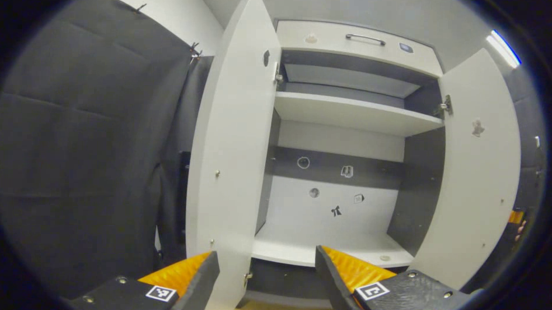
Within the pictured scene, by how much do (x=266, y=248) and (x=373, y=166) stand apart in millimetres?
498

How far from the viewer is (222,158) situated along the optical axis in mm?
217

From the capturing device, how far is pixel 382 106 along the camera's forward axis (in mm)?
410

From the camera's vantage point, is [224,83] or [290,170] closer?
[224,83]

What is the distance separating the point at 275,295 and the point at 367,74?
34.84 inches

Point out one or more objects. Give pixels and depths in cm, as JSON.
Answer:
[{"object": "dark bar handle", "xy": [365, 38], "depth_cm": 40.4}, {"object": "tall white-and-dark-grey cabinet", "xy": [353, 115], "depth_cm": 50.2}]

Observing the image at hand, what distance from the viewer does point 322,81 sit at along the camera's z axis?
0.660 m

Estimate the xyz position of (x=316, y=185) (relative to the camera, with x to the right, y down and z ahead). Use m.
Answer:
(0.152, 0.128, 0.669)

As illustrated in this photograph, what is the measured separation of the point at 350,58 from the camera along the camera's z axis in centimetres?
44.2

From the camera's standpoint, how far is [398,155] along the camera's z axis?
2.055ft

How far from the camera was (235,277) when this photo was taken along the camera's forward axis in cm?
31.0

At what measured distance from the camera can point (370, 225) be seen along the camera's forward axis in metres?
0.626

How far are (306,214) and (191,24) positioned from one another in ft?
7.024

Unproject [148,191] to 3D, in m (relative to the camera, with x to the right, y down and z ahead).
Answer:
(-0.661, 0.216, 0.793)

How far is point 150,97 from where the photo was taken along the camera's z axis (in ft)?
2.618

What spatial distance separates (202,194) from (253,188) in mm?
189

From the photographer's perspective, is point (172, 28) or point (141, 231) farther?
point (172, 28)

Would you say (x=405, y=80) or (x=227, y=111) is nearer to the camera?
(x=227, y=111)
